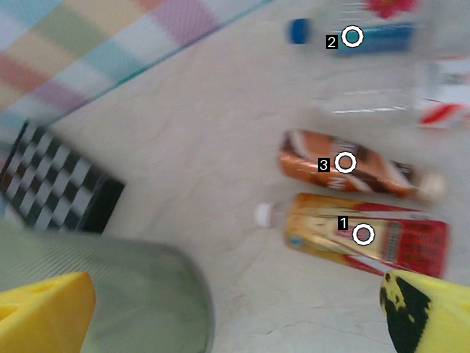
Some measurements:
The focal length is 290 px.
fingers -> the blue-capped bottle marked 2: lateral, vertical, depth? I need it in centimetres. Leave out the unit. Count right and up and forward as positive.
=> [13.6, 7.3, 29.9]
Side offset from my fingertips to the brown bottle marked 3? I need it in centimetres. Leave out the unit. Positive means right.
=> 11.3
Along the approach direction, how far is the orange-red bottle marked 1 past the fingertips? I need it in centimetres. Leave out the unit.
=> 14.5
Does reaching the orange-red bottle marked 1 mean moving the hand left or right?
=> right
